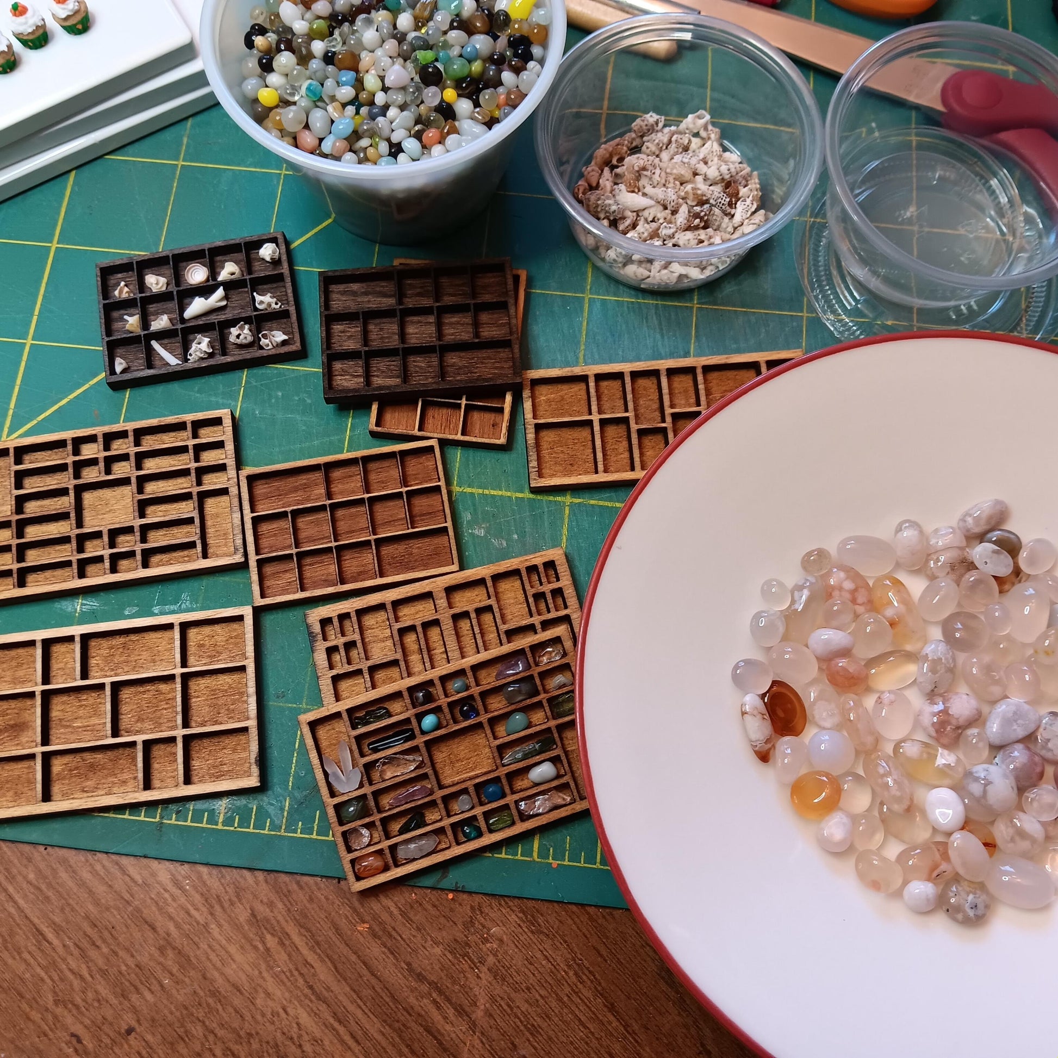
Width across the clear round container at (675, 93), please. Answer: around 62 mm
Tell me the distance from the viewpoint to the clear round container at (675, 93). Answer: around 250 mm
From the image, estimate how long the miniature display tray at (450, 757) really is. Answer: around 54 mm
